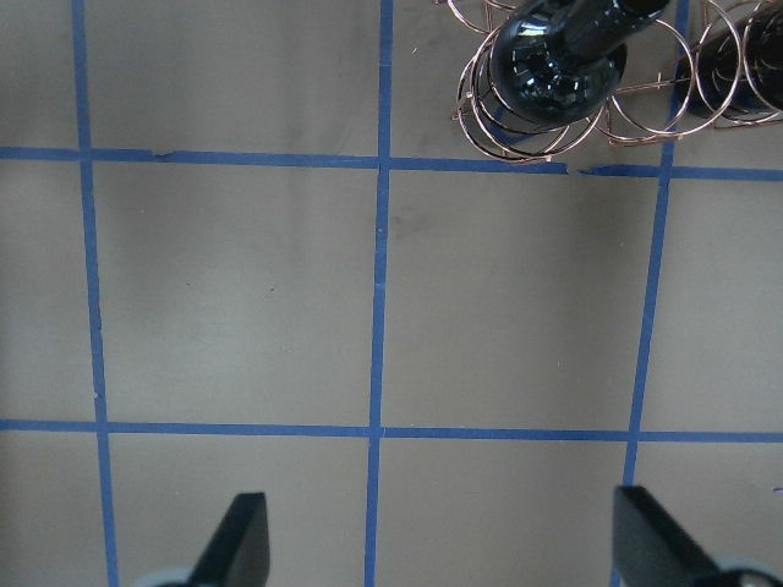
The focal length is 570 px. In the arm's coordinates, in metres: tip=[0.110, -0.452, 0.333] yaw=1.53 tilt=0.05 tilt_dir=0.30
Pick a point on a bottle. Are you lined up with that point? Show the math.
Bottle: at (556, 61)
Where the gripper would land: (403, 308)
Error right in the image: about 0.074 m
Error up in the image: about 0.156 m
Image right, in the arm's axes = (cos(yaw), sin(yaw)) = (cos(1.53), sin(1.53)) = (0.041, 0.999)
Image up, in the arm's axes = (-sin(yaw), cos(yaw)) = (-0.999, 0.041)
Move = error right * image right + error up * image up = 0.074 * (0.041, 0.999) + 0.156 * (-0.999, 0.041) = (-0.153, 0.080) m
Target = tip + move = (0.110, -0.452) + (-0.153, 0.080) = (-0.043, -0.372) m
Distance to move = sqrt((-0.153)^2 + 0.080^2) = 0.173 m
Lined up (within 0.02 m)? 0.173 >= 0.02, so no
